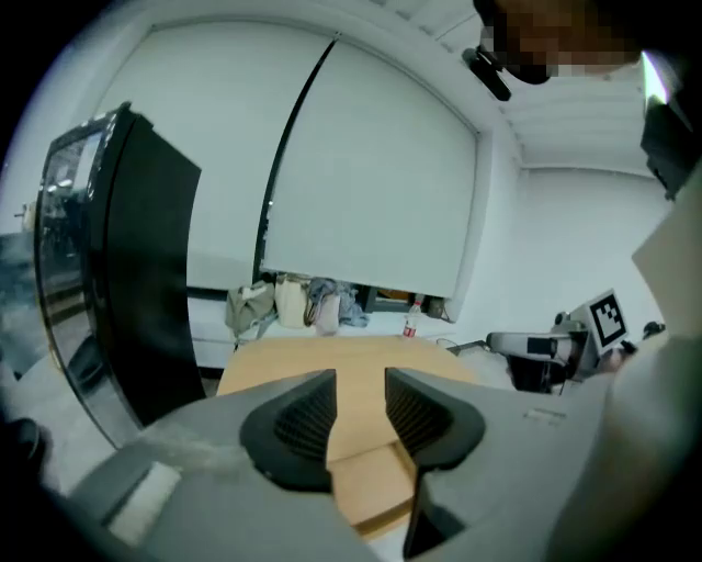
### Quick one: depth of the surface at (250, 203)?
Options: 79.1 centimetres | 37.4 centimetres | 115.1 centimetres | 54.4 centimetres
79.1 centimetres

### Quick one: depth of the tabletop at (361, 361)?
Options: 38.8 centimetres | 155.4 centimetres | 61.6 centimetres | 97.9 centimetres
61.6 centimetres

### Quick one: depth of the surface at (466, 201)?
Options: 137.6 centimetres | 79.3 centimetres
137.6 centimetres

### Quick one: depth of the surface at (434, 270)?
Options: 271.8 centimetres | 141.5 centimetres
141.5 centimetres

### Quick one: depth of the surface at (428, 181)?
Options: 214.0 centimetres | 386.1 centimetres | 118.6 centimetres
118.6 centimetres

### Quick one: depth of the surface at (388, 231)?
Options: 118.8 centimetres | 184.0 centimetres | 76.7 centimetres
118.8 centimetres

### Could you check if the surface at (466, 314) is closer to the camera than 60 centimetres?
Options: Yes | No
No

### Along the viewing direction, how far away is the surface at (355, 240)?
Options: 73.4 centimetres | 113.2 centimetres | 174.5 centimetres | 269.1 centimetres
113.2 centimetres

